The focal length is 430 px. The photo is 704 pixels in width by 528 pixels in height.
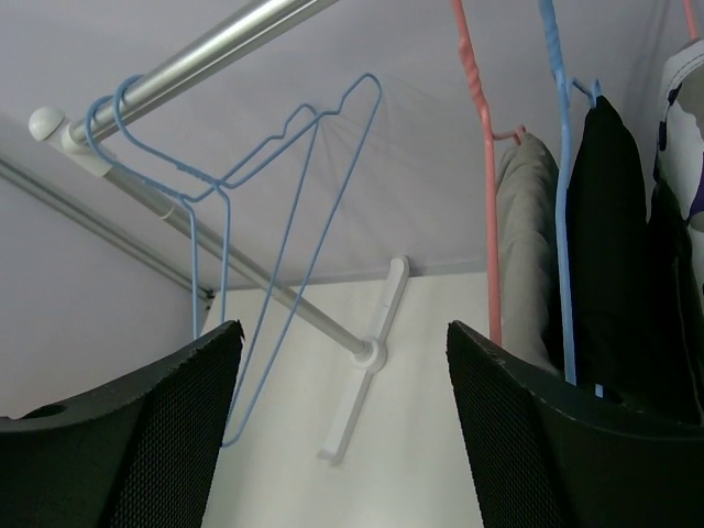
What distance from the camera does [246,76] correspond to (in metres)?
0.504

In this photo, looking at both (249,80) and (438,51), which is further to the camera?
(249,80)

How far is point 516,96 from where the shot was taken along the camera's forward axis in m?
0.450

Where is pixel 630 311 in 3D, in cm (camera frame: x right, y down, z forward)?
(16.3, 2.6, 24.9)

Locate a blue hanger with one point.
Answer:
(562, 187)

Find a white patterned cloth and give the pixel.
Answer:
(681, 132)

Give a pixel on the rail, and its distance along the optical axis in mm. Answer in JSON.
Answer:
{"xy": [197, 61], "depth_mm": 246}

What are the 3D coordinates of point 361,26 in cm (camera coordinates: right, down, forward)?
(0.9, -23.8, 42.3)

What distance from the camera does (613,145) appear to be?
321mm

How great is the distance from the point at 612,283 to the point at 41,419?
283 millimetres

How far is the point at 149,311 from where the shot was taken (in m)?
0.978

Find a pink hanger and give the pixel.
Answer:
[492,198]

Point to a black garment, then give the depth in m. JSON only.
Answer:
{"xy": [609, 241], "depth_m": 0.273}

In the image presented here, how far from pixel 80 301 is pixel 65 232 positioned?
0.140 metres

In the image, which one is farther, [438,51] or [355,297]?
[355,297]

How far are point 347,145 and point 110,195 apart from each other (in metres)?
0.494

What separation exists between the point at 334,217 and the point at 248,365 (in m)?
0.369

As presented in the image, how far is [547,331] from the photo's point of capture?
263 mm

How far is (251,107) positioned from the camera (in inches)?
21.41

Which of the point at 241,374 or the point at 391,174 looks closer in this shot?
the point at 391,174

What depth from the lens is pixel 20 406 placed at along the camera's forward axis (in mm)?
758

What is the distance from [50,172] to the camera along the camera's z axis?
30.21 inches
